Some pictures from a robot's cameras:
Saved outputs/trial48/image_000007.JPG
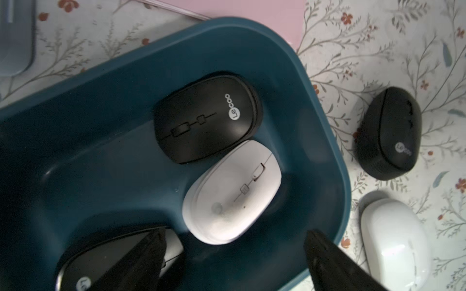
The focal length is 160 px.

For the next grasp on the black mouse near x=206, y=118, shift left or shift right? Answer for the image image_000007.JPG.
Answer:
left
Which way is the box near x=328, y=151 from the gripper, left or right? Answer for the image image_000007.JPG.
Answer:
right
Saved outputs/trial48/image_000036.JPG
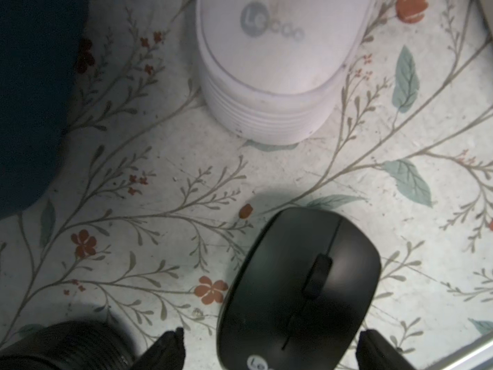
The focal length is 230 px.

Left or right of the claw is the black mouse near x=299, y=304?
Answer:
right
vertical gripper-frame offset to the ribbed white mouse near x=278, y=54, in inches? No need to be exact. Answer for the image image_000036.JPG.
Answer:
up by 4 inches
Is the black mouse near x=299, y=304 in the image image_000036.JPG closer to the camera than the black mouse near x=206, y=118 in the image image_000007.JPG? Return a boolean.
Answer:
true
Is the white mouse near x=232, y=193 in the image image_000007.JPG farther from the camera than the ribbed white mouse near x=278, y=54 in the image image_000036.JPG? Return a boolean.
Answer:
true
